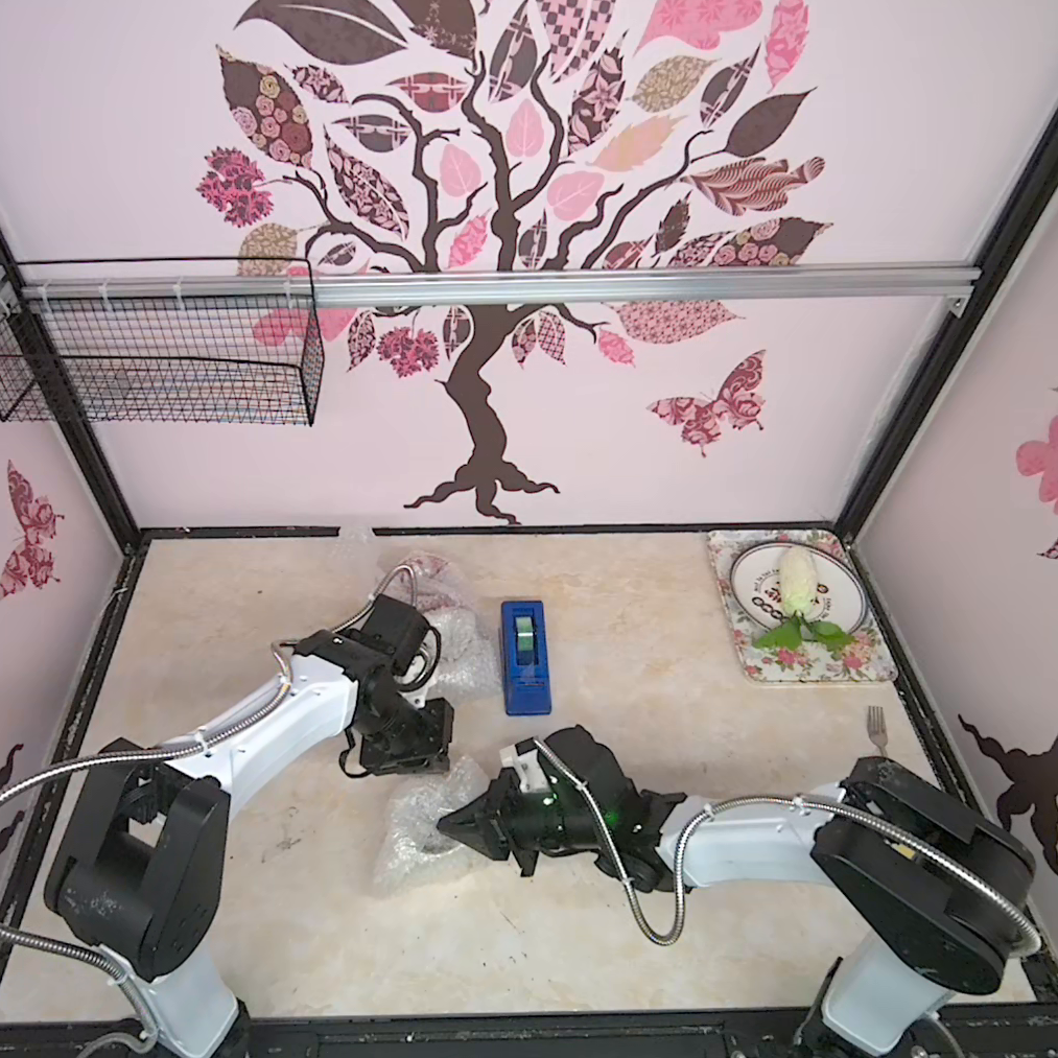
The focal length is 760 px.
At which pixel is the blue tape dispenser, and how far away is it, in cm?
(527, 664), 100.1 cm
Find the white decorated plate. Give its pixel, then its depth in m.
(841, 595), 1.131 m
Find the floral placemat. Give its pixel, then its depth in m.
(802, 611), 1.087 m
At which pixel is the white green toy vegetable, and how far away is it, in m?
(797, 566), 1.126 m
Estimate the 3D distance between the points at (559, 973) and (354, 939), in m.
0.23
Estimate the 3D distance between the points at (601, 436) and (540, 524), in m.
0.18
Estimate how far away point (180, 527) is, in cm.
126.4
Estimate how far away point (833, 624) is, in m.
1.09
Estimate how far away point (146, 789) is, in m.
0.50
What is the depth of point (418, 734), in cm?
78.2
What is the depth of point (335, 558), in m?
1.07
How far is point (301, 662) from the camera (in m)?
0.63
